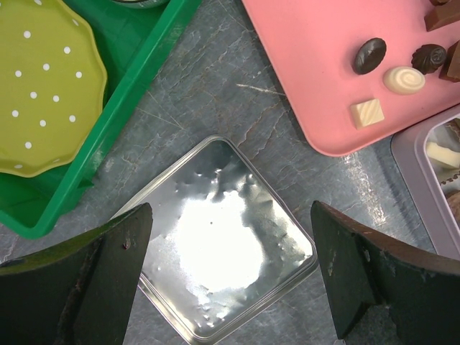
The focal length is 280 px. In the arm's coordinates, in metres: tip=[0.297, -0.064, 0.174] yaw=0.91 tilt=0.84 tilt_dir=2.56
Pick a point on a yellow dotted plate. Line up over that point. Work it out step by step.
Yellow dotted plate: at (36, 86)
Spot straight below the gripper: (246, 184)
Offset right in the picture ≈ -0.229 m
Offset up in the picture ≈ 0.108 m
Picture right, in the arm's axes = (cos(yaw), sin(yaw)) = (cos(0.91), sin(0.91)) = (0.614, 0.790)
Picture up, in the arm's axes = (-sin(yaw), cos(yaw)) = (-0.790, 0.614)
Move = offset right * picture right + offset up * picture up = -0.229 * (0.614, 0.790) + 0.108 * (-0.790, 0.614) = (-0.226, -0.115) m
Target = tip + move = (0.297, -0.064) + (-0.226, -0.115) = (0.071, -0.179) m
Length of the move = sqrt((-0.226)^2 + (-0.115)^2) = 0.254 m
Already lined up (within 0.02 m)? 0.254 >= 0.02, so no
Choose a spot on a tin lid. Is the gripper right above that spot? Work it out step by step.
Tin lid: at (223, 266)
Spot straight below the gripper: (246, 184)
Offset right in the picture ≈ -0.027 m
Offset up in the picture ≈ -0.094 m
Picture right, in the arm's axes = (cos(yaw), sin(yaw)) = (cos(0.91), sin(0.91)) = (0.614, 0.790)
Picture up, in the arm's axes = (-sin(yaw), cos(yaw)) = (-0.790, 0.614)
Move = offset right * picture right + offset up * picture up = -0.027 * (0.614, 0.790) + (-0.094) * (-0.790, 0.614) = (0.058, -0.079) m
Target = tip + move = (0.297, -0.064) + (0.058, -0.079) = (0.355, -0.143) m
Length of the move = sqrt(0.058^2 + (-0.079)^2) = 0.098 m
Lined up (within 0.02 m)? 0.098 >= 0.02, so no
